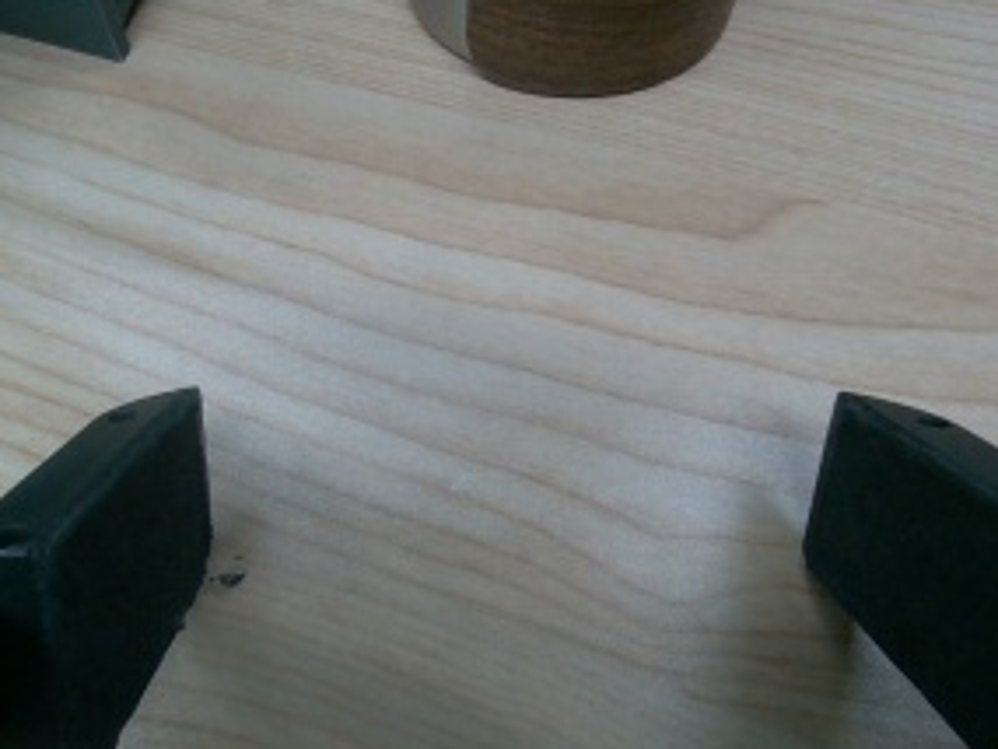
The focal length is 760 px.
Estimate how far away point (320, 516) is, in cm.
10.5
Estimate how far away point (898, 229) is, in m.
0.13
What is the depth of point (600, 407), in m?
0.11
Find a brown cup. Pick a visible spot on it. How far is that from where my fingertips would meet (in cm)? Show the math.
Where the fingertips would meet: pixel (493, 446), depth ≈ 11.2 cm
Brown cup: pixel (593, 29), depth ≈ 12.7 cm
Ahead = object depth - fingertip depth = 12.7 - 11.2 = 1.5 cm
Right of the fingertips ≈ 1.8 cm
Down from the fingertips ≈ -6.9 cm
Total distance = √(ahead² + right² + down²) = √(1.5² + 1.8² + (-6.9)²) = 7.3 cm
